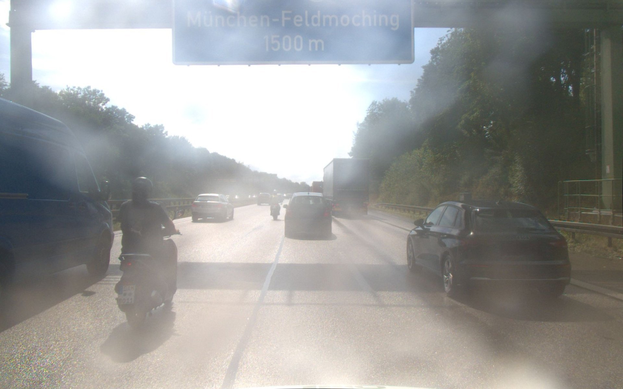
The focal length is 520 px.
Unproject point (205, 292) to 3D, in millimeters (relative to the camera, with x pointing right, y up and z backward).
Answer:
(-1713, -1489, -8094)

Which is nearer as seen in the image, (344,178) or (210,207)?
(210,207)

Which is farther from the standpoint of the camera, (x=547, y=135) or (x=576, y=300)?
(x=547, y=135)

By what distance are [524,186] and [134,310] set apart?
988 inches

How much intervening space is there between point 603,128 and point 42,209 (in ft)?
59.3

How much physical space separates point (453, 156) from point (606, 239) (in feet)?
114

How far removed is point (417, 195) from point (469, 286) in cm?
4334

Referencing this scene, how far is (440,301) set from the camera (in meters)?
7.55

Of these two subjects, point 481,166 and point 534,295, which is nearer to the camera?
point 534,295

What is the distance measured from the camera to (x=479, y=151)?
4379 centimetres

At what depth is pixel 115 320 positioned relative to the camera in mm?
5021

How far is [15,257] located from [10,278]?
0.24 meters

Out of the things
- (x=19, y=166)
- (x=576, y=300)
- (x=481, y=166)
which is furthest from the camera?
(x=481, y=166)

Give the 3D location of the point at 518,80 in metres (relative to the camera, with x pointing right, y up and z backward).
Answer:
(10.04, 5.29, -26.13)

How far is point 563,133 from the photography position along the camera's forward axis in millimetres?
27449

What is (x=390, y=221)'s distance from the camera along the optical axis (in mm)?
30653

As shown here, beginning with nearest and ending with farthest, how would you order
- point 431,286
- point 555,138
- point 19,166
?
point 19,166 < point 431,286 < point 555,138

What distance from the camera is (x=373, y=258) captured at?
40.8 ft

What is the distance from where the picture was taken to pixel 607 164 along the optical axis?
18.3 m

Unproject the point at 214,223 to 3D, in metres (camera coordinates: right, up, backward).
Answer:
(-5.20, -1.57, -26.78)

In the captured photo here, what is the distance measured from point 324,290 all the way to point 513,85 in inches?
840

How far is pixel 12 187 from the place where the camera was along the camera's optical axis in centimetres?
644

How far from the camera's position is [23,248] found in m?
6.68
